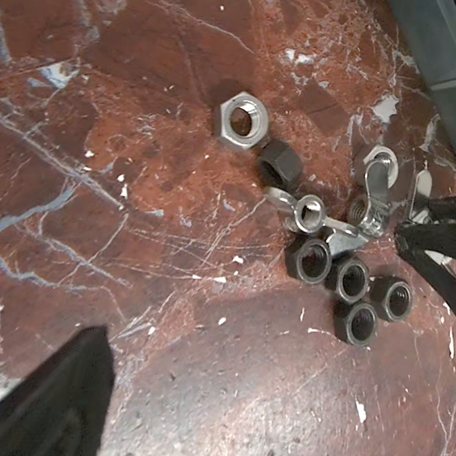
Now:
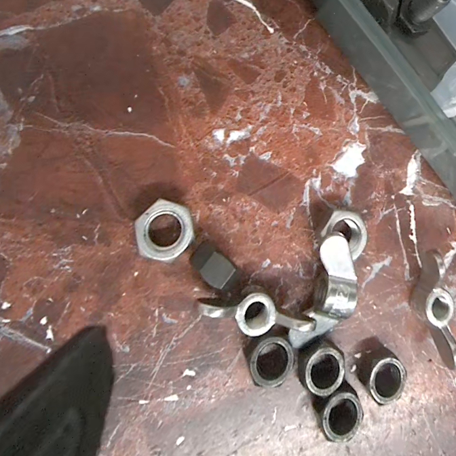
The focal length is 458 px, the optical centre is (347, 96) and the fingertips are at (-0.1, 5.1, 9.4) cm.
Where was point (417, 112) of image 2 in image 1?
[454, 76]
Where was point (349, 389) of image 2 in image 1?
[368, 302]
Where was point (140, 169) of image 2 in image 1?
[223, 64]
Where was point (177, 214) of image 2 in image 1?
[255, 109]
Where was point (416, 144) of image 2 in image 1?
[437, 108]
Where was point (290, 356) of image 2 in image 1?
[327, 261]
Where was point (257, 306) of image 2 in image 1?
[308, 209]
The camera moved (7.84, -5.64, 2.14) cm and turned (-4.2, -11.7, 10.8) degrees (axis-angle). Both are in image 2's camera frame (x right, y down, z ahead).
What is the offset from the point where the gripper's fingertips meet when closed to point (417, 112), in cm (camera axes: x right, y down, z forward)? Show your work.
In image 1: (454, 76)
Lens distortion: small
With the camera's turn undone = (454, 76) rotated by (4.2, 11.7, -10.8) degrees = (550, 9)
Shift in x = 550 - 417 = 133 px
Pixels from centre = 550 - 347 = 203 px
Depth = (focal length * move right - pixels from centre * move ahead) / shift = (458 * 7.84 - 203 * 2.14) / 133 = (3590.72 - 434.42) / 133 = 3156.3 / 133 = 23.7 cm
Right of the camera = (x - centre x) * depth / focal length = (417 - 347) * 23.7 / 458 = 3.6 cm
Down from the camera = (y - centre y) * depth / focal length = (112 - 96) * 23.7 / 458 = 0.8 cm
Offset = (right, down, depth) - fingertips = (3.6, 0.8, 23.7) - (-0.1, 5.1, 9.4) = (3.7, -4.3, 14.3) cm
Between the fingers? no
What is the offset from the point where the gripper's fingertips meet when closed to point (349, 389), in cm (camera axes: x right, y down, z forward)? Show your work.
In image 1: (368, 302)
Lens distortion: small
With the camera's turn undone = (368, 302) rotated by (4.2, 11.7, -10.8) degrees = (497, 254)
Shift in x = 497 - 349 = 148 px
Pixels from centre = 497 - 347 = 150 px
Depth = (focal length * move right - pixels from centre * move ahead) / shift = (458 * 7.84 - 150 * 2.14) / 148 = (3590.72 - 321) / 148 = 3269.72 / 148 = 22.1 cm
Right of the camera ~ 0.1 cm
Down from the camera ~ 13.3 cm
Offset = (right, down, depth) - fingertips = (0.1, 13.3, 22.1) - (-0.1, 5.1, 9.4) = (0.2, 8.2, 12.7) cm
Between the fingers? no
